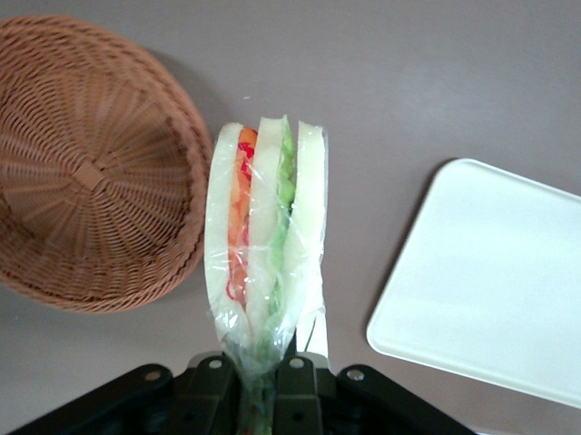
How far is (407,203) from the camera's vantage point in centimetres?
40.8

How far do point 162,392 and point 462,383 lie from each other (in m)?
0.504

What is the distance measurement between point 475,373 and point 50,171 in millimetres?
585

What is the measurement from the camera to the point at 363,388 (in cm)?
10.1

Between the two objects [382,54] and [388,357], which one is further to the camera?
[388,357]

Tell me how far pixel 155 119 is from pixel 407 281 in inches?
13.48

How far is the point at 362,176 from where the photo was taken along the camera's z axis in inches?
15.70

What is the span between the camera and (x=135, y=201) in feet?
1.273

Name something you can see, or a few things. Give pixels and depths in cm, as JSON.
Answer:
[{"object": "empty basket", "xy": [86, 173], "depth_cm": 37.9}, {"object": "cream tray", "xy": [495, 282], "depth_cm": 43.8}, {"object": "sandwich", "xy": [265, 237], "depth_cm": 13.8}]

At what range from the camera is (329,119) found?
380 millimetres

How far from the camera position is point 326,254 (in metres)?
0.427

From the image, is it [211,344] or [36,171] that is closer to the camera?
[36,171]

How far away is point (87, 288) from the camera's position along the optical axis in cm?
39.7

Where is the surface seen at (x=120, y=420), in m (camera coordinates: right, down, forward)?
(-0.046, 0.053, 0.094)

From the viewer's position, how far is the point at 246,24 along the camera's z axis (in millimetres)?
350

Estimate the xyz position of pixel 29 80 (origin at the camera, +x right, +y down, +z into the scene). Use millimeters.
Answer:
(-264, -143, 351)

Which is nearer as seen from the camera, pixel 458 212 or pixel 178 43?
pixel 178 43

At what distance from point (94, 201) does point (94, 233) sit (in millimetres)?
38
